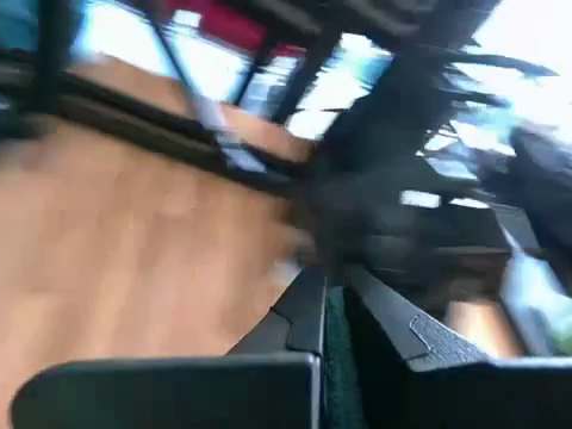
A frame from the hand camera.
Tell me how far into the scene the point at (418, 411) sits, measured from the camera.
about 5.0 cm
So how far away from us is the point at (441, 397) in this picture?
about 4.3 cm
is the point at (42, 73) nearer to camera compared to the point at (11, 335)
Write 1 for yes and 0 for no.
0
